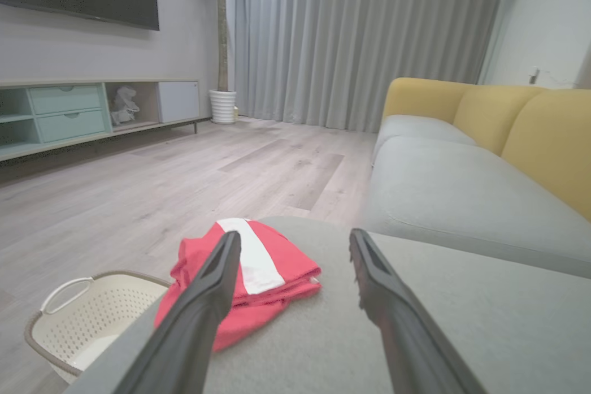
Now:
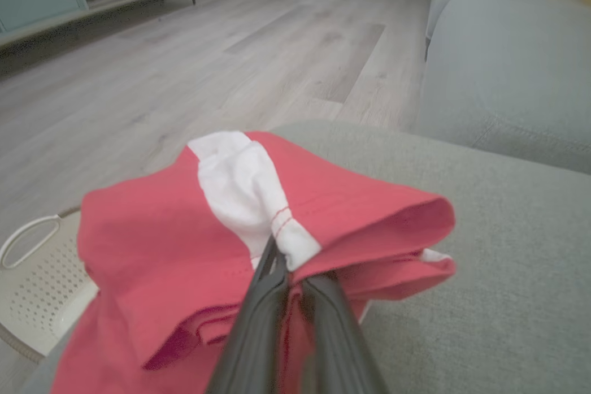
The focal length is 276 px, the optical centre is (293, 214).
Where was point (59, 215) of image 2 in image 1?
[93, 277]
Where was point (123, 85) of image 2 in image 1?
[134, 190]
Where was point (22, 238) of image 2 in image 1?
[62, 292]
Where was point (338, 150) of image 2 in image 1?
[293, 228]
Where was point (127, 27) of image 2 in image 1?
[139, 147]
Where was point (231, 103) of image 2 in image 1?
[222, 207]
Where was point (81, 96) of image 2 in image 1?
[98, 196]
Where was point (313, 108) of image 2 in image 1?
[287, 213]
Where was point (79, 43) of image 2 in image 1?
[98, 155]
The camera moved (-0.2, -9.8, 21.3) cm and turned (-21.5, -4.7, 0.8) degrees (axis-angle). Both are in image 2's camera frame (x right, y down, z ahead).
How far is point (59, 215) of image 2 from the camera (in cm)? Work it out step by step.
Match in image 1: (93, 277)
Lens distortion: too large to triangulate
Depth by eye: about 48.3 cm
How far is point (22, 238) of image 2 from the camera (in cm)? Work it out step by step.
Match in image 1: (62, 292)
Lens distortion: too large to triangulate
Depth by eye: about 45.7 cm
